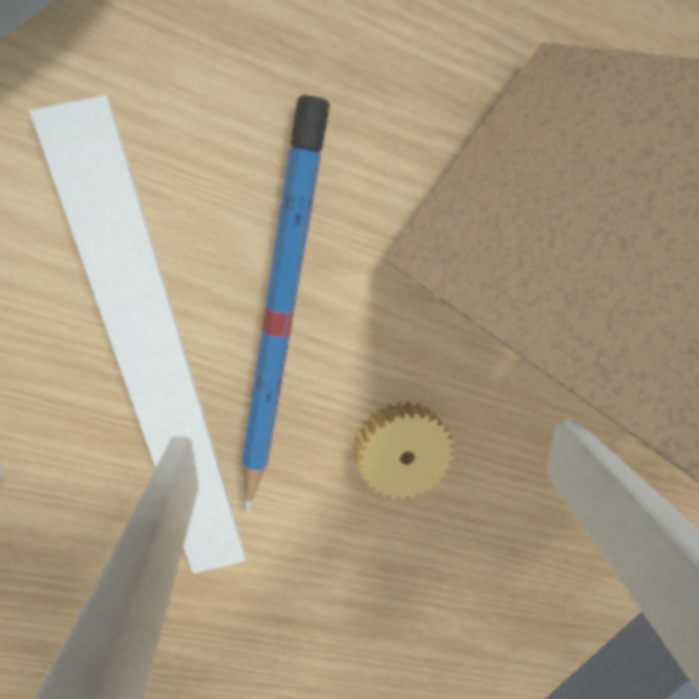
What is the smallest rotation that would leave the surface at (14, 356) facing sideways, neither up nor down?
90°
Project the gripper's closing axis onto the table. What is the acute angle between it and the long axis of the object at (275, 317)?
78°
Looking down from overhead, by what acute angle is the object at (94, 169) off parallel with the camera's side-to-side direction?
81°
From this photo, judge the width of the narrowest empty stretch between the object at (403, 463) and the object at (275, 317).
3.1 centimetres
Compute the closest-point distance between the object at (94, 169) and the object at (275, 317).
0.6 centimetres
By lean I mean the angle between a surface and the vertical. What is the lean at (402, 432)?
89°
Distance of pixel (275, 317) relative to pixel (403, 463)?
7.1 centimetres
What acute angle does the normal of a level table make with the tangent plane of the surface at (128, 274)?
90°
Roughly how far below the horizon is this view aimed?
67°
